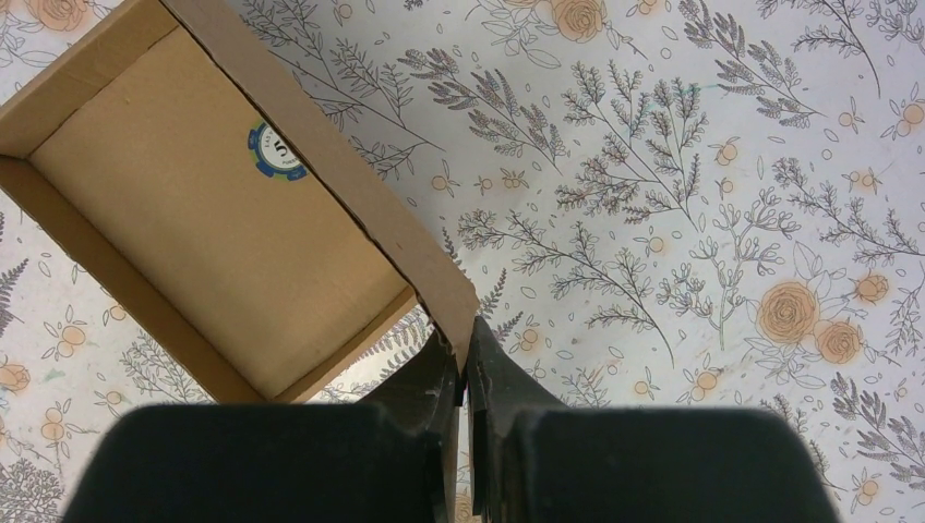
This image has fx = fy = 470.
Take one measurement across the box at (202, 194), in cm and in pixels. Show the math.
Physical size ≈ 20.2 cm
Opposite edges: (71, 48), (352, 361)
Size in pixels = √((352 - 71)² + (361 - 48)²) = 421 px
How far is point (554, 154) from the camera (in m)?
0.275
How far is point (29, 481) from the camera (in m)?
0.283
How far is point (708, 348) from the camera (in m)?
0.293
